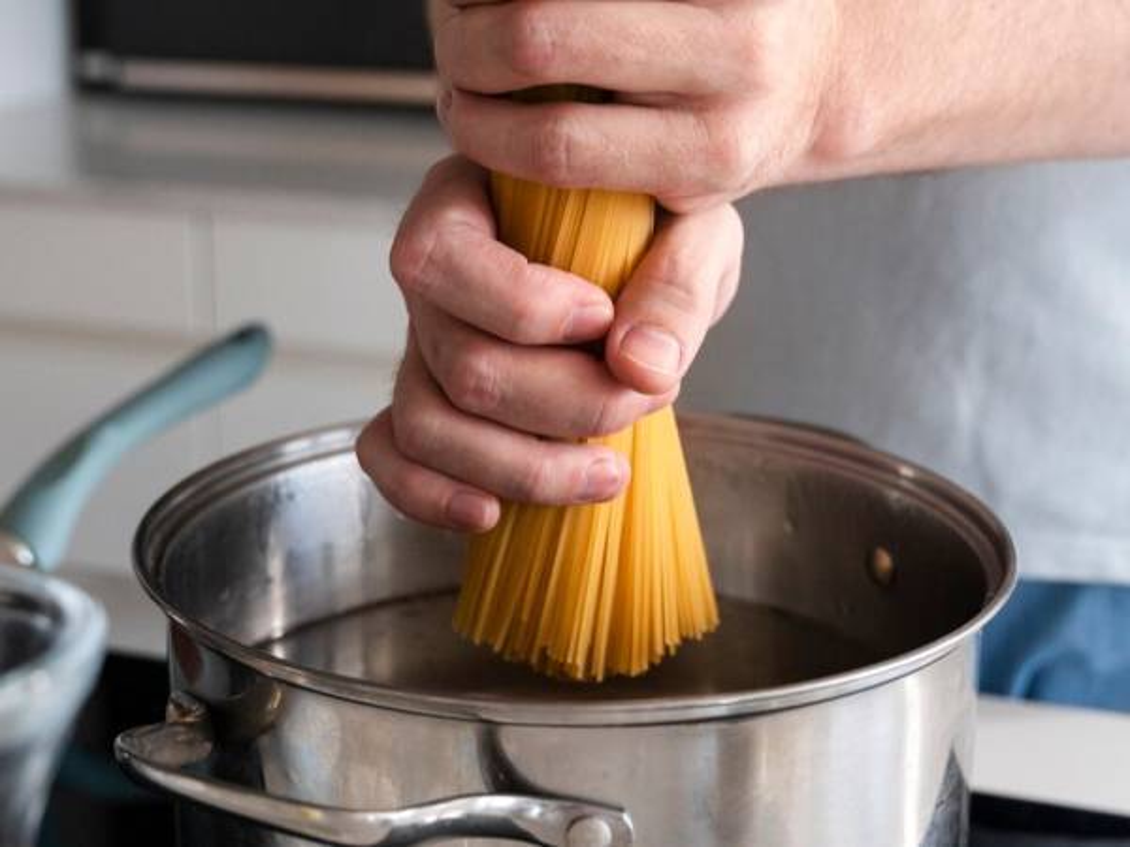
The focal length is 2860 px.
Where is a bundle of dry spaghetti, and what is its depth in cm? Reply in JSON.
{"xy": [603, 546], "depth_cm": 81.4}
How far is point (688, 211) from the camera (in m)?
0.783
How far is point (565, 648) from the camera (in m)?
0.808
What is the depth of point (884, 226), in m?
1.037
